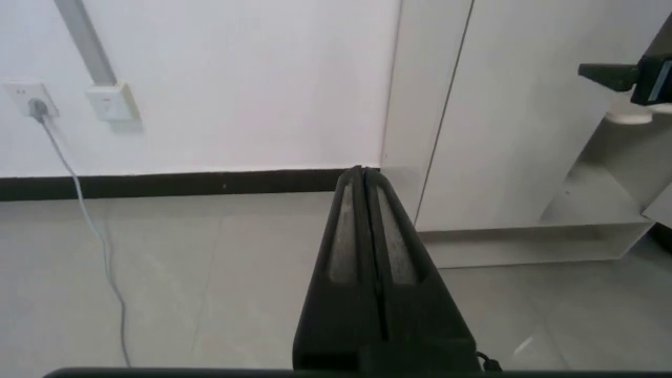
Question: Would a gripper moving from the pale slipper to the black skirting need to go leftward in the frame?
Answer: yes

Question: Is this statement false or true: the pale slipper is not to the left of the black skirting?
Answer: true

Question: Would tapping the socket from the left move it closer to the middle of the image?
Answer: yes

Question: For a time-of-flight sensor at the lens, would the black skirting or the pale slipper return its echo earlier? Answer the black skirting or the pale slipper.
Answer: the pale slipper

